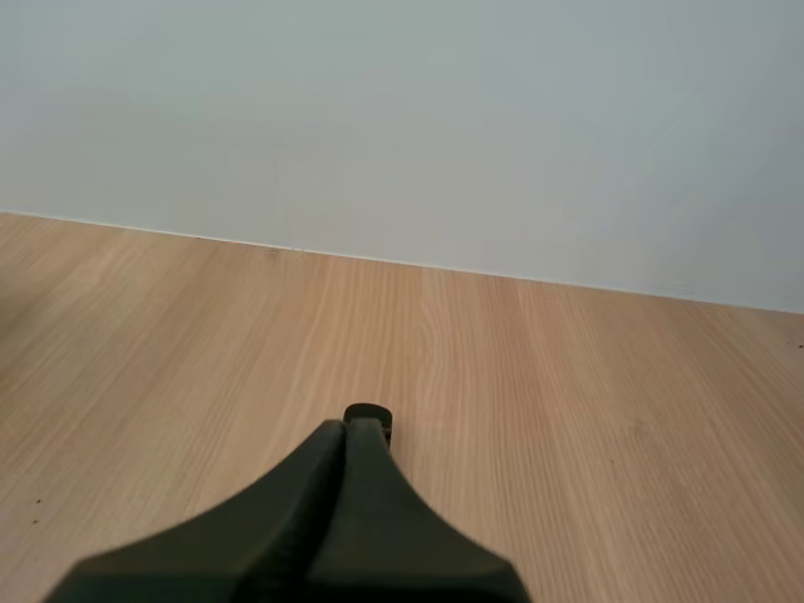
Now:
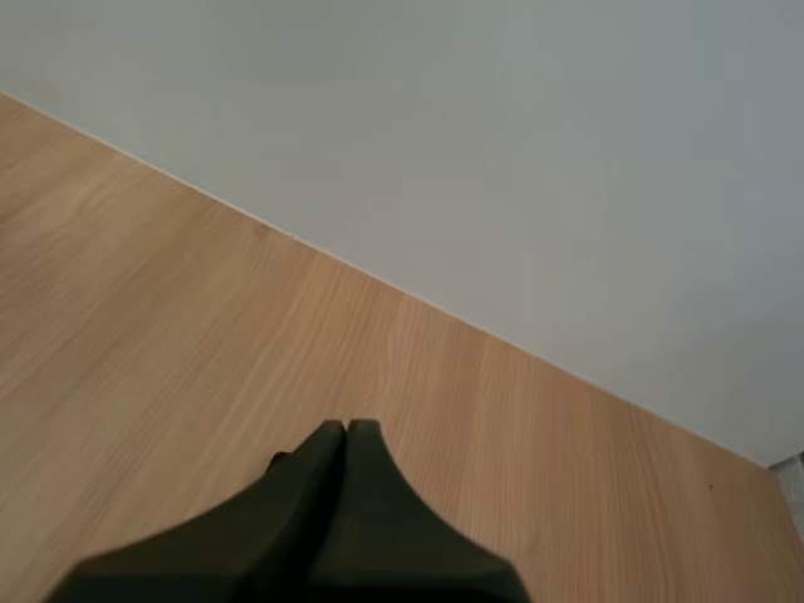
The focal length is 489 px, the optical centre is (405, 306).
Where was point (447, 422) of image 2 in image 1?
[507, 353]
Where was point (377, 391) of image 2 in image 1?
[427, 344]
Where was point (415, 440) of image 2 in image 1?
[480, 373]
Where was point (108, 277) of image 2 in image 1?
[144, 316]
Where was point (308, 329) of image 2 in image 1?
[342, 313]
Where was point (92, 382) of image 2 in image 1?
[152, 396]
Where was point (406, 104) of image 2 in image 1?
[362, 76]
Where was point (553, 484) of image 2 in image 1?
[636, 379]
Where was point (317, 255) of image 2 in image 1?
[330, 258]
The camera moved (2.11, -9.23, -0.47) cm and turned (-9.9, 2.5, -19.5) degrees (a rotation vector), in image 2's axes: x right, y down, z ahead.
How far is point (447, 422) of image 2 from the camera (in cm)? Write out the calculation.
Match in image 1: (507, 353)
Lens distortion: small
Without the rotation = (507, 353) rotated by (9.9, -2.5, 19.5) degrees = (478, 297)
Parallax in y = 297 - 422 = -125 px
Pixels from centre = 297 - 306 = -9 px
Depth = (focal length * move down - pixels from centre * move ahead) / parallax = (489 * (-9.23) - (-9) * (-0.47)) / (-125) = (-4513.47 - 4.23) / (-125) = -4517.7 / (-125) = 36.1 cm
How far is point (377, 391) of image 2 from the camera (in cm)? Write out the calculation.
Match in image 1: (427, 344)
Lens distortion: small
Without the rotation = (427, 344) rotated by (9.9, -2.5, 19.5) degrees = (406, 262)
Parallax in y = 262 - 391 = -129 px
Pixels from centre = 262 - 306 = -44 px
Depth = (focal length * move down - pixels from centre * move ahead) / parallax = (489 * (-9.23) - (-44) * (-0.47)) / (-129) = (-4513.47 - 20.68) / (-129) = -4534.15 / (-129) = 35.1 cm
